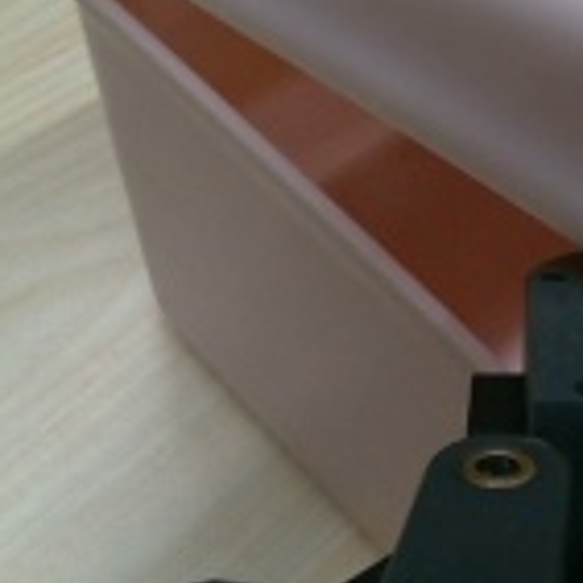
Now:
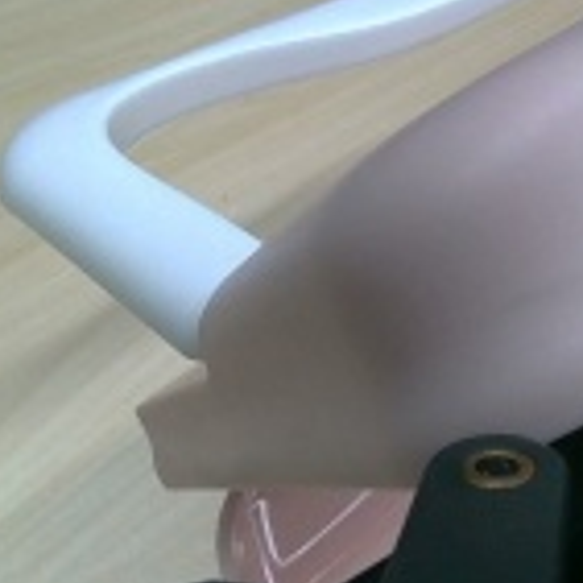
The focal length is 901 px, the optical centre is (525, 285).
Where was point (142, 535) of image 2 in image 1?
[33, 169]
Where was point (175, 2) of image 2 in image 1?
out of view
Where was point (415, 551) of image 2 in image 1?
on the gripper
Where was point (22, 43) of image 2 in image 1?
out of view
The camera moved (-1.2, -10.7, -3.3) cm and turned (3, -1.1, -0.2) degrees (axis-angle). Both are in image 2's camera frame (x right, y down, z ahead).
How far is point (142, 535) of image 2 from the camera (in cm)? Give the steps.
Match in image 1: (33, 169)
Lens distortion: small
Without the rotation = (33, 169) rotated by (-3, 1.1, 0.2) degrees = (58, 216)
Disparity in y = 216 - 535 = -319 px
Pixels from centre = 216 - 285 = -69 px
Depth = (focal length * move down - pixels from centre * move ahead) / disparity = (901 * (-10.7) - (-69) * (-3.3)) / (-319) = (-9640.7 - 227.7) / (-319) = -9868.4 / (-319) = 30.9 cm
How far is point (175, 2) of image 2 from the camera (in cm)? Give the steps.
Match in image 1: out of view, so can't triangulate
Depth by eye ~ 46.4 cm
